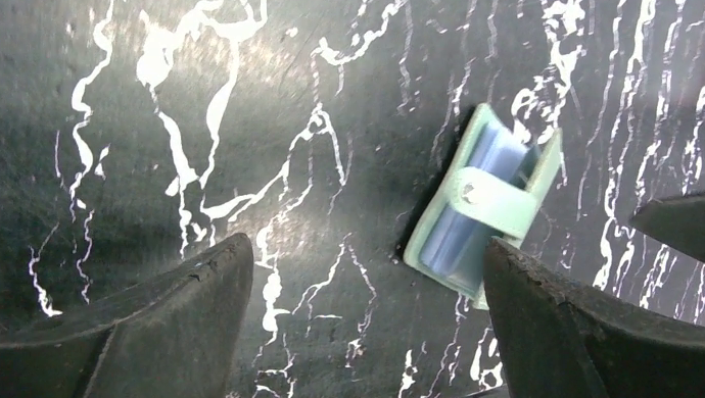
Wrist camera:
Could you work out the distance between the point at [576, 368] and the point at [682, 289] (centimetres)?
54.2 cm
What distance separates the point at [256, 290] from the camera (centimetres)?
20.8 cm
what is the distance from camera to the point at [611, 209] minus the distance to the point at [576, 368]
Report lengths in centimetres.
29.1 cm
Depth estimate for the point at [353, 252], please. Report lengths in centimetres.
23.3 cm
Is it the case that the point at [682, 289] is closer to the camera than the point at [482, 146]? Reply YES or NO.
NO
If you measured straight from the point at [666, 213] to the point at [353, 252] with a ruler, what would you get (centimetres)?
14.7 cm
